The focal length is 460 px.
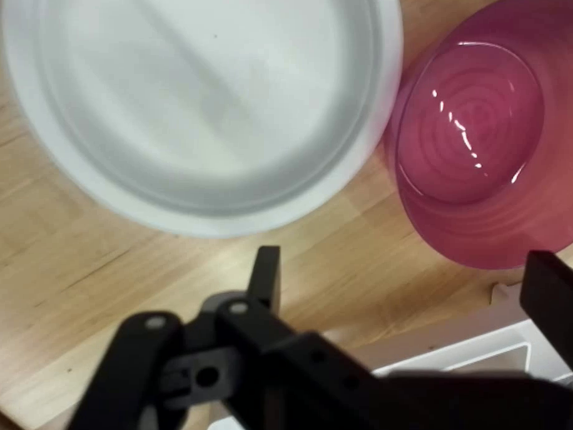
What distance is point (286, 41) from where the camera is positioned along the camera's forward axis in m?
0.204

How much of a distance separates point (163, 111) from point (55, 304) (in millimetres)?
109

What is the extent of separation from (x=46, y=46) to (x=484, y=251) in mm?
212

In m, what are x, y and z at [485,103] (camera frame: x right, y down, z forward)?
(0.103, -0.058, 0.231)

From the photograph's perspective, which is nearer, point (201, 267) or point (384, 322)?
point (201, 267)

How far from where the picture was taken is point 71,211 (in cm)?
21.7

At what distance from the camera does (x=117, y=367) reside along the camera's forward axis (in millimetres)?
94

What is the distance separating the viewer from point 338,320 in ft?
0.856

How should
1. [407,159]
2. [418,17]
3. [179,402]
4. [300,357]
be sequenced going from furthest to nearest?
[407,159], [418,17], [179,402], [300,357]

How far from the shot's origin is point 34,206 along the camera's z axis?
8.44 inches

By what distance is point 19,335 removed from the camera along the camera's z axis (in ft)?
0.766

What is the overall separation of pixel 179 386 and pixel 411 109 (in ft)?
0.561

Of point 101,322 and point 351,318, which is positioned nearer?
point 101,322

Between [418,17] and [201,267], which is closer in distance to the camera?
[418,17]

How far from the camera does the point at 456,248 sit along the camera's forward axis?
0.715 ft

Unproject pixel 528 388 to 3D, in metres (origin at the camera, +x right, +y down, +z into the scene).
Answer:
(0.048, 0.035, 0.088)

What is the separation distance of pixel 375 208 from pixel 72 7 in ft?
0.531

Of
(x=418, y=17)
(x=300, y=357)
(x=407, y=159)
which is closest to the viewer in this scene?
(x=300, y=357)

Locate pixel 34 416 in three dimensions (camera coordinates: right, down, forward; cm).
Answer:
(-13.1, 10.5, 25.0)

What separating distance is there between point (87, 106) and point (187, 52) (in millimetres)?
47

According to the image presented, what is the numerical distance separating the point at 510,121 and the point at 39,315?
0.259m

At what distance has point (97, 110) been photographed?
0.647ft

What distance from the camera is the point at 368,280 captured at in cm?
25.6
